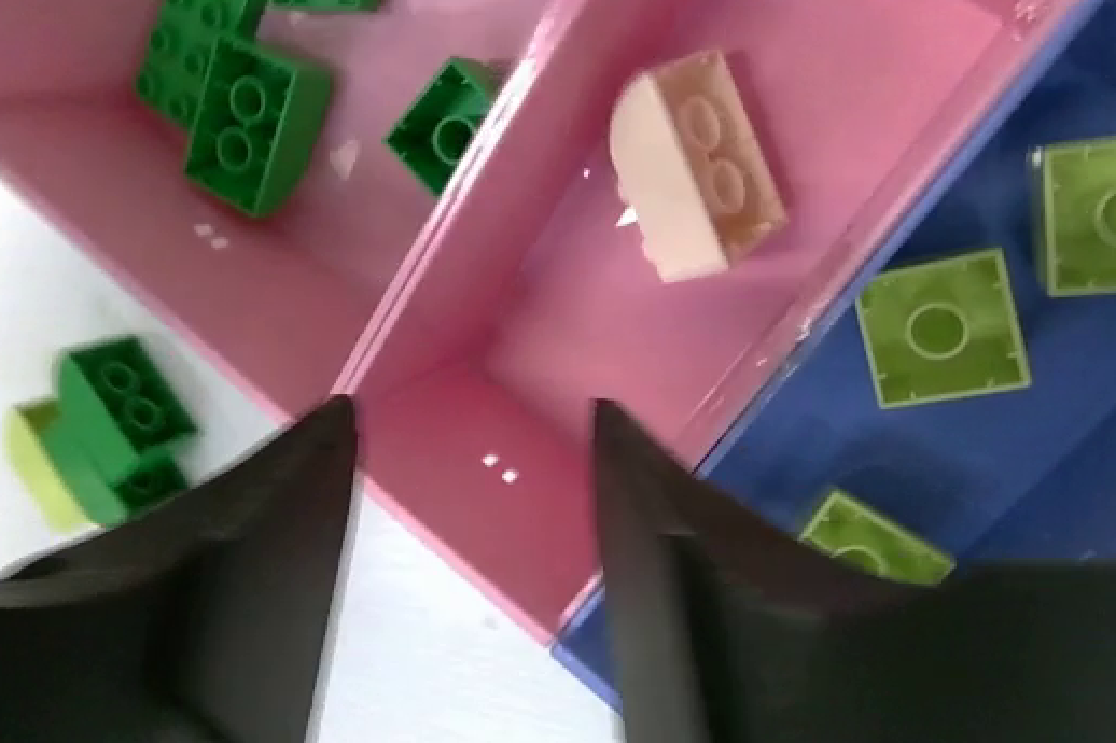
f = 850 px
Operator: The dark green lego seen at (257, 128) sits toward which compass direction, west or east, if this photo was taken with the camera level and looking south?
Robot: east
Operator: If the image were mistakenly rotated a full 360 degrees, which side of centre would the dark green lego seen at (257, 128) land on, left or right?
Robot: left
